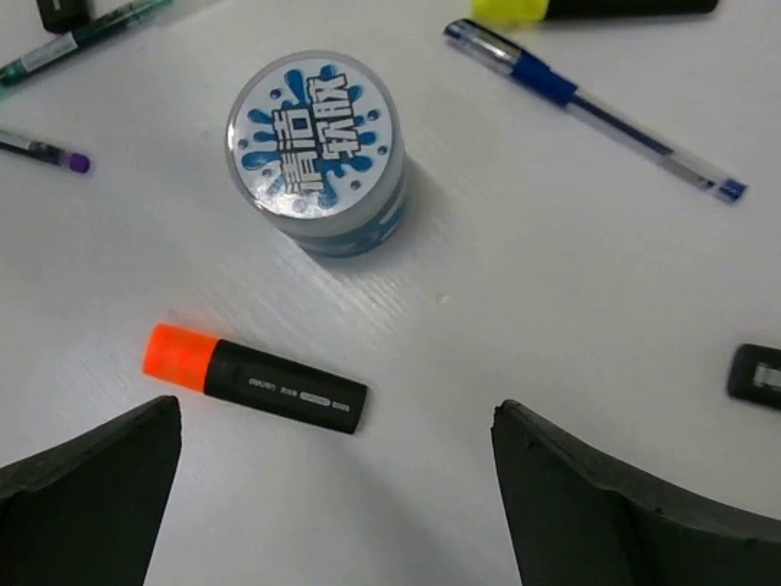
### Looking at the gripper, is the orange cap off to its left or its right?
left

### distance from camera to the orange cap in centimeters?
26.1

### What's the fingertip-to-target distance if the target is the round blue-white tape roll in centimeters?
10.3

